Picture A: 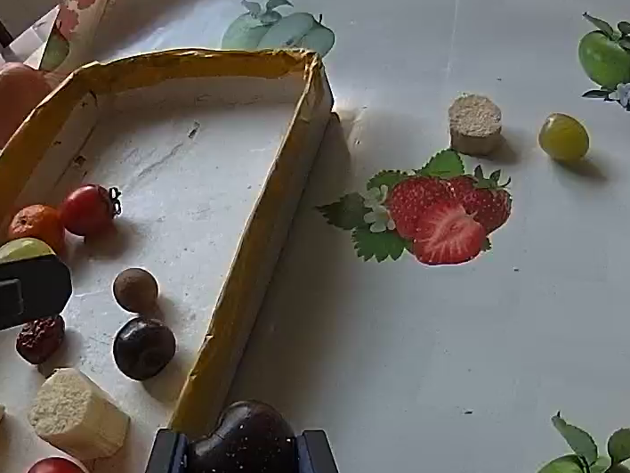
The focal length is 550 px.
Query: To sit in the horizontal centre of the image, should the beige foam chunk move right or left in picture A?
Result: right
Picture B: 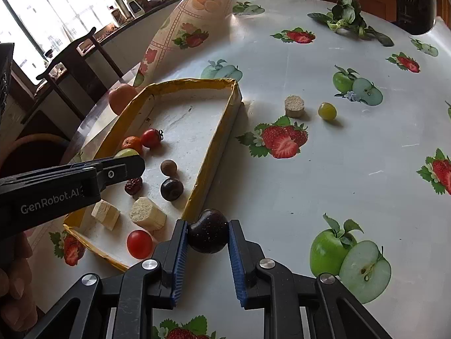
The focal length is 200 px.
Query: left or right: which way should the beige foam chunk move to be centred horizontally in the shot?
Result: right
